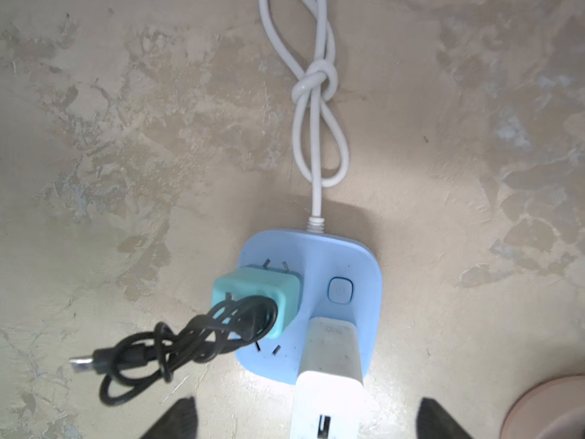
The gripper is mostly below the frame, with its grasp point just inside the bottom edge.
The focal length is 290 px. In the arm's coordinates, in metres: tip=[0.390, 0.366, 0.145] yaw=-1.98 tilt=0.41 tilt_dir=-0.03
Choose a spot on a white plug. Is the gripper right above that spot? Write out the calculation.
White plug: pixel (329, 380)
Where the gripper would land: (323, 359)
Gap right in the image ≈ 0.004 m
Gap up in the image ≈ -0.006 m
Image right, in the arm's axes = (cos(yaw), sin(yaw)) = (cos(-1.98), sin(-1.98)) = (-0.398, -0.917)
Image up, in the arm's axes = (-sin(yaw), cos(yaw)) = (0.917, -0.398)
Move = gap right * image right + gap up * image up = 0.004 * (-0.398, -0.917) + (-0.006) * (0.917, -0.398) = (-0.007, -0.001) m
Target = tip + move = (0.390, 0.366) + (-0.007, -0.001) = (0.383, 0.365) m
Distance to move = sqrt((-0.007)^2 + (-0.001)^2) = 0.007 m
Lined up (within 0.02 m)? 0.007 < 0.02, so yes
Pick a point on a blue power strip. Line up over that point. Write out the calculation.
Blue power strip: pixel (335, 266)
Where the gripper would land: (323, 359)
Gap right in the image ≈ 0.002 m
Gap up in the image ≈ 0.036 m
Image right, in the arm's axes = (cos(yaw), sin(yaw)) = (cos(-1.98), sin(-1.98)) = (-0.398, -0.917)
Image up, in the arm's axes = (-sin(yaw), cos(yaw)) = (0.917, -0.398)
Move = gap right * image right + gap up * image up = 0.002 * (-0.398, -0.917) + 0.036 * (0.917, -0.398) = (0.032, -0.016) m
Target = tip + move = (0.390, 0.366) + (0.032, -0.016) = (0.422, 0.350) m
Distance to move = sqrt(0.032^2 + (-0.016)^2) = 0.036 m
Lined up before moving (within 0.02 m)? 0.036 >= 0.02, so no
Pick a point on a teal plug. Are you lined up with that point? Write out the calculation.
Teal plug: pixel (234, 285)
Where the gripper would land: (323, 359)
Gap right in the image ≈ -0.047 m
Gap up in the image ≈ 0.031 m
Image right, in the arm's axes = (cos(yaw), sin(yaw)) = (cos(-1.98), sin(-1.98)) = (-0.398, -0.917)
Image up, in the arm's axes = (-sin(yaw), cos(yaw)) = (0.917, -0.398)
Move = gap right * image right + gap up * image up = -0.047 * (-0.398, -0.917) + 0.031 * (0.917, -0.398) = (0.047, 0.031) m
Target = tip + move = (0.390, 0.366) + (0.047, 0.031) = (0.437, 0.397) m
Distance to move = sqrt(0.047^2 + 0.031^2) = 0.056 m
Lined up (within 0.02 m)? 0.056 >= 0.02, so no
